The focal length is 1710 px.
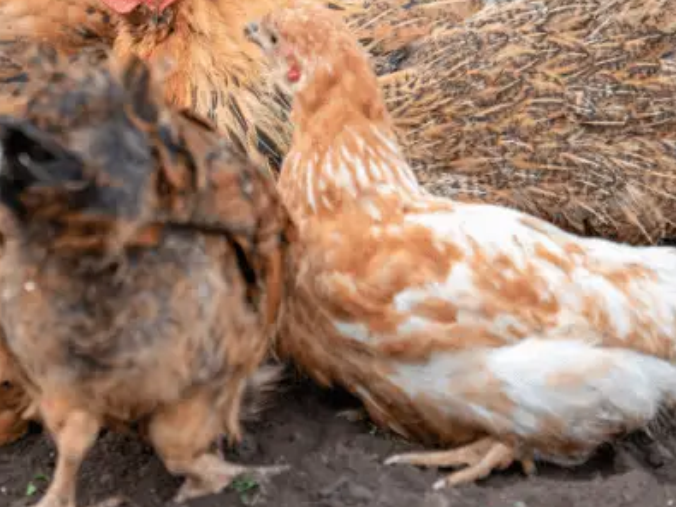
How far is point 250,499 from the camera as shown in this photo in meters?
4.16

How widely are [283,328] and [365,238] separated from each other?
0.43 meters

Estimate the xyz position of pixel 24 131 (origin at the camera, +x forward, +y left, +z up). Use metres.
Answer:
(3.52, 0.65, 0.25)

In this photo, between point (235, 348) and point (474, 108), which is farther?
point (474, 108)

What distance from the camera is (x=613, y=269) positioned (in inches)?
165

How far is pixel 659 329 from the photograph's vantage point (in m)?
4.15

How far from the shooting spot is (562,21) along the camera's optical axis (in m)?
4.78

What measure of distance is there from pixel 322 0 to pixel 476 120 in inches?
23.9

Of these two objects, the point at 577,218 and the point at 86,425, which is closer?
the point at 86,425

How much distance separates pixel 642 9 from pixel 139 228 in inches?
71.8

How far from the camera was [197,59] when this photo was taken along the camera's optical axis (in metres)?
4.72

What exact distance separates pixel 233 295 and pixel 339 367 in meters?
0.47

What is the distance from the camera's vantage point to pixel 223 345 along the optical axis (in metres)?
3.91

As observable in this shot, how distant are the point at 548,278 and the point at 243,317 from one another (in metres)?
0.74

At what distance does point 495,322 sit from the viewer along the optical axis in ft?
13.3

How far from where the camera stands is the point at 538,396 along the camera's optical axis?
406cm

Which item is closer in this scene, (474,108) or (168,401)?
(168,401)

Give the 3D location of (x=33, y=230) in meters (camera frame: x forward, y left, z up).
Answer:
(3.68, 0.66, 0.05)

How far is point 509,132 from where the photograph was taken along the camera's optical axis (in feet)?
15.3

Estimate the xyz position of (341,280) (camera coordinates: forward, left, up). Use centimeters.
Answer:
(415, -1, -6)

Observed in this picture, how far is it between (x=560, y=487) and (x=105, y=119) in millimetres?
1414
